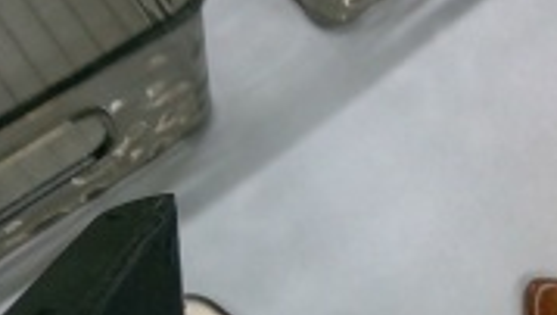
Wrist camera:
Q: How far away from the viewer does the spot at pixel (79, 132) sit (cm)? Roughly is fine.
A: It's 16 cm away.
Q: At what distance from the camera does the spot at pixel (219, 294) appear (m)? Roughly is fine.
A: The depth is 0.21 m.
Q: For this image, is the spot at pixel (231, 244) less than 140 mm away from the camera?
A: nope
